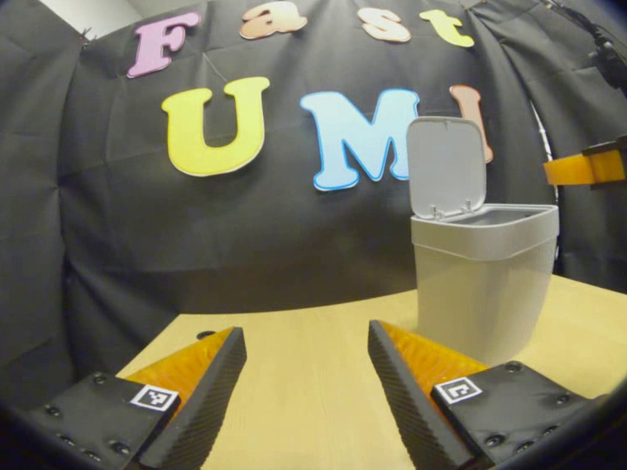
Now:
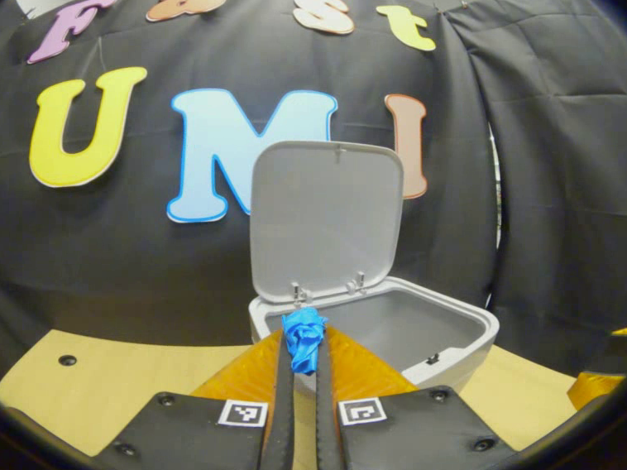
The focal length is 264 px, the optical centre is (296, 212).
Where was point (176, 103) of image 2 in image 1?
[304, 104]
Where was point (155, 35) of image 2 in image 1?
[260, 51]
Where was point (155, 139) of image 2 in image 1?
[288, 132]
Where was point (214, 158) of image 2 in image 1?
[343, 141]
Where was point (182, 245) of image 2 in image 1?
[326, 209]
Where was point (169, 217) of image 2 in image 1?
[316, 187]
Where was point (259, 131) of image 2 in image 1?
[370, 121]
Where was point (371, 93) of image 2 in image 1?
[439, 86]
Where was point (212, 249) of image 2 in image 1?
[347, 211]
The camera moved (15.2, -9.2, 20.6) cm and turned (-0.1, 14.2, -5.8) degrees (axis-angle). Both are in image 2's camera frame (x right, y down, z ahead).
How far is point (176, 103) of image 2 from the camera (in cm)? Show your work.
Same point in image 1: (304, 104)
Lens distortion: too large to triangulate
Depth: about 51.5 cm
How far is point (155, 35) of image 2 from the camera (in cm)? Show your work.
Same point in image 1: (260, 51)
Lens distortion: too large to triangulate
Depth: about 48.1 cm
